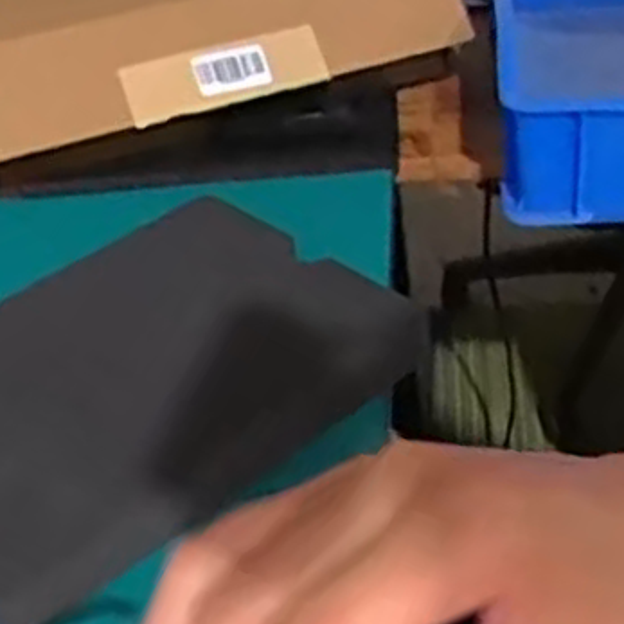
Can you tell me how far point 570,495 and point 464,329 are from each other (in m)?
1.54

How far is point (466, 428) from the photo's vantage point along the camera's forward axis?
1597 mm

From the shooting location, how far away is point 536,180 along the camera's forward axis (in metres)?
0.74

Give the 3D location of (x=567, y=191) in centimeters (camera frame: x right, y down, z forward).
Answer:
(16.5, -7.8, 74.1)

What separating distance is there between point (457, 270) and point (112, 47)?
3.122ft

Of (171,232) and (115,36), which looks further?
(115,36)

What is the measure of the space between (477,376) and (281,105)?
867 mm

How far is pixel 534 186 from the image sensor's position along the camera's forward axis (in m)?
0.75

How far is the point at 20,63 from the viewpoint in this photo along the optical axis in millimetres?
805

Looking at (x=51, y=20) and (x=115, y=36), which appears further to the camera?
(x=51, y=20)

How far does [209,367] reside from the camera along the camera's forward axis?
58.9 cm

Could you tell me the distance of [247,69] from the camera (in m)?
0.82

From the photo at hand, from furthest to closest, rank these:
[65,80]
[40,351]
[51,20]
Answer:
[51,20], [65,80], [40,351]

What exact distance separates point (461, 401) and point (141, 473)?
1.12 m

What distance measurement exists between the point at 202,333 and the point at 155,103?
0.26m

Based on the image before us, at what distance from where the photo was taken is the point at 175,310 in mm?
624

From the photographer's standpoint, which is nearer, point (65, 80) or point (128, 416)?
point (128, 416)

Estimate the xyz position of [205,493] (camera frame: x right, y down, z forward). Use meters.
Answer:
(-0.047, 0.081, 0.522)

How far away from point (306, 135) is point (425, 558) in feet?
2.10

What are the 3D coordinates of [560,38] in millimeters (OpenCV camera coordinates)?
(203, -224, 939)

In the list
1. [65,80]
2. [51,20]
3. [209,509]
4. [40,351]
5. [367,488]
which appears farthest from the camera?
[51,20]

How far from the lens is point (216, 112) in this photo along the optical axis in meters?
0.82

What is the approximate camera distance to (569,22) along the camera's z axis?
937 millimetres
